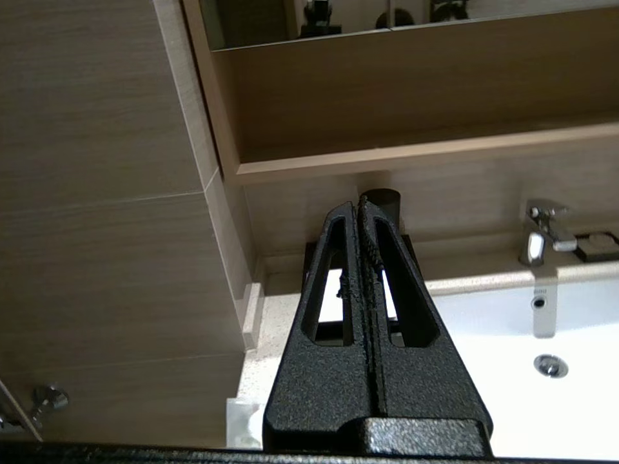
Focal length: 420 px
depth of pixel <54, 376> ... 30 inches.
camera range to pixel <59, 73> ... 20 inches.
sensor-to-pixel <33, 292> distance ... 26 inches.
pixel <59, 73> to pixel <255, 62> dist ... 12 inches.
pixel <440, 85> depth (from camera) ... 29 inches.
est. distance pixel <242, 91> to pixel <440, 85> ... 14 inches.
